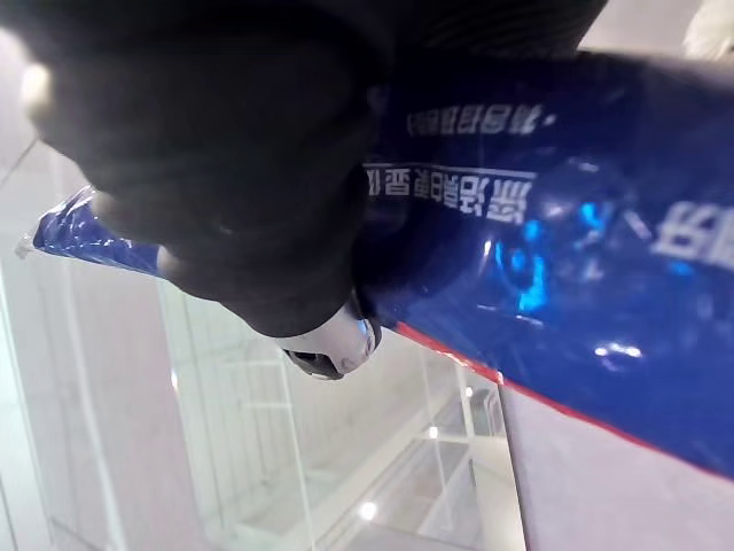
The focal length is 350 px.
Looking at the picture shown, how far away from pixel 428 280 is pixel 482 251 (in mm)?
16

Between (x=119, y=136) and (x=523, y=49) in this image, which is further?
(x=523, y=49)

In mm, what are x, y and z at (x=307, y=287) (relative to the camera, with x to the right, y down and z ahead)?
(-11, 0, 75)

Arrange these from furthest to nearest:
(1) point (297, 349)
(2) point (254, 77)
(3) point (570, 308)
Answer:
(1) point (297, 349)
(3) point (570, 308)
(2) point (254, 77)

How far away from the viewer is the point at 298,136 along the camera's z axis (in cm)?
5.1

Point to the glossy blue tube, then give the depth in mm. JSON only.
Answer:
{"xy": [574, 287], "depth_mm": 63}

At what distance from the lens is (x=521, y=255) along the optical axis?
68 millimetres

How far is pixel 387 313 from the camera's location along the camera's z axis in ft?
0.319

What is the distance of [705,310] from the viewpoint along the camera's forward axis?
50 mm

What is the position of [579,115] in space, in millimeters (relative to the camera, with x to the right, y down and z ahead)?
(37, -29, 58)

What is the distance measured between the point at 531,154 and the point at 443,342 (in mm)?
46

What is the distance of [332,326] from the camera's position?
0.091m

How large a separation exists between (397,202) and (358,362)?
4.7 centimetres

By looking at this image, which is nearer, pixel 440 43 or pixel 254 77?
pixel 254 77

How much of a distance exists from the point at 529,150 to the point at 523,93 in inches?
0.40

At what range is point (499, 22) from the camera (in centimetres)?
6.3

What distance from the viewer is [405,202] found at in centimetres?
8.3

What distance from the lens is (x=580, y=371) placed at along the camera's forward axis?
6.6 centimetres
